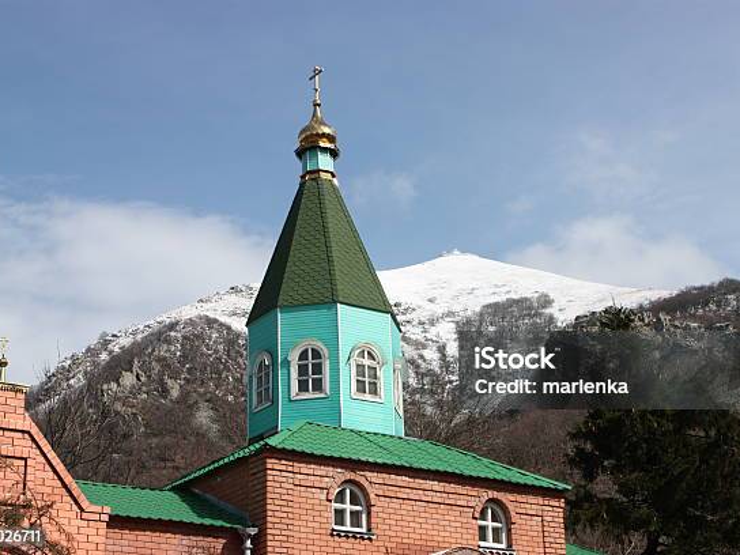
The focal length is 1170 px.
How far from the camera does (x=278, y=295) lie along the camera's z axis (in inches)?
979

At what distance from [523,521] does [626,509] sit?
12521mm

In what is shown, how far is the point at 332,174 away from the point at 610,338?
12.3 m

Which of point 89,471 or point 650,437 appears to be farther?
point 89,471

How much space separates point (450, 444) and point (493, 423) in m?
7.96

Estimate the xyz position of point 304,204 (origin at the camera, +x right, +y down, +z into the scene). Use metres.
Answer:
(-1.51, -1.67, 26.88)

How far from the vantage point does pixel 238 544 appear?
65.5ft

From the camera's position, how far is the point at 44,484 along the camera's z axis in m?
17.7

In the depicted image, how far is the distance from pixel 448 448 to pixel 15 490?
32.4 ft

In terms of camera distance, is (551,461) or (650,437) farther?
(551,461)

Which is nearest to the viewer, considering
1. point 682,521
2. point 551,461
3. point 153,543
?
point 153,543

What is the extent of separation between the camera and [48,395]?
48094 millimetres

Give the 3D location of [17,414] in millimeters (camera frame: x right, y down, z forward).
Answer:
(-5303, 2054, 17657)

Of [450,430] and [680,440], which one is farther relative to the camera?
[450,430]

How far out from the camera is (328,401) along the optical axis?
77.3 feet

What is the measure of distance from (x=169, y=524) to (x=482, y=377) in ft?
49.0

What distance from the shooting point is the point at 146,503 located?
19.9 meters

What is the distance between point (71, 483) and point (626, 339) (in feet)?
72.8

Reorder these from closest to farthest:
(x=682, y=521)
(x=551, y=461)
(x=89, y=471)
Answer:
(x=682, y=521) < (x=89, y=471) < (x=551, y=461)

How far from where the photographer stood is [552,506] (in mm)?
23662

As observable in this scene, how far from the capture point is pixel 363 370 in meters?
24.1

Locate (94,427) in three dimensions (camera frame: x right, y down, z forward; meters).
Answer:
(-10.48, 5.72, 44.69)

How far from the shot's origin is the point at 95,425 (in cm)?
4534
